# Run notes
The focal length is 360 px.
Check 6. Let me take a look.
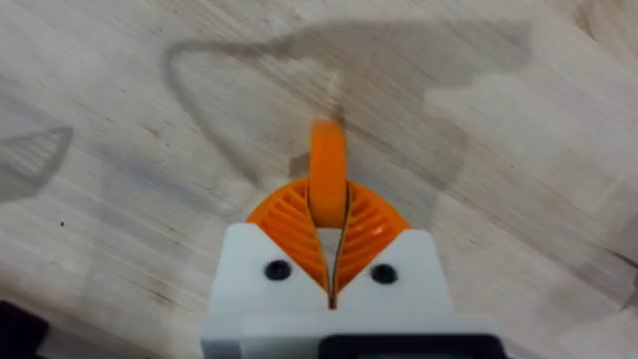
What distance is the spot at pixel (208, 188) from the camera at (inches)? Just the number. 11
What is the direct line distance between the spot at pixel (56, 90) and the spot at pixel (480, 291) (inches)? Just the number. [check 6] 14
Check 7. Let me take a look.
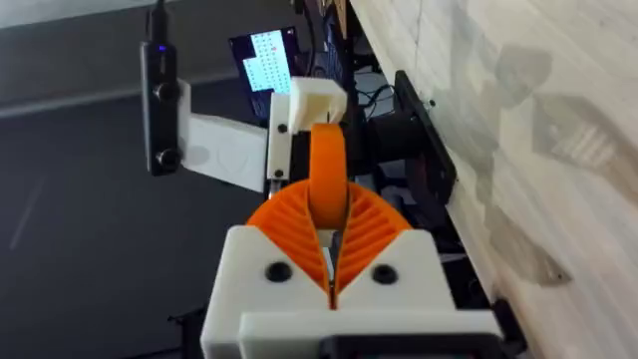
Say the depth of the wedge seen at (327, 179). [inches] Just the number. 7
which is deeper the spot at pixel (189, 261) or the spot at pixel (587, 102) spot at pixel (189, 261)
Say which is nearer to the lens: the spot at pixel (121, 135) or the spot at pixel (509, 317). spot at pixel (509, 317)
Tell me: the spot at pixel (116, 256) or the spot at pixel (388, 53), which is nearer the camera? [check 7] spot at pixel (388, 53)
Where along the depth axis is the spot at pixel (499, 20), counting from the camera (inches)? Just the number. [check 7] 11
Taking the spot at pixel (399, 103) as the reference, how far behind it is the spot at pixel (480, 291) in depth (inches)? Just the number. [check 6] 2
